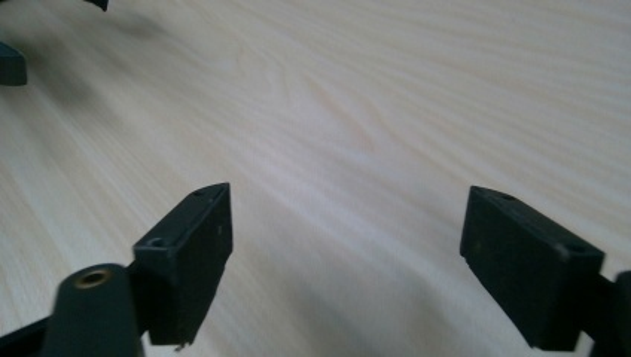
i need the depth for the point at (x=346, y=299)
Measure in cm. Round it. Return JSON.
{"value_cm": 12}
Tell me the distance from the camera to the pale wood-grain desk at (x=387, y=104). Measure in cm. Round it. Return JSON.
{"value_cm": 18}
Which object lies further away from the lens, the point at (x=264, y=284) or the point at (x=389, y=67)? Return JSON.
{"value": "point at (x=389, y=67)"}
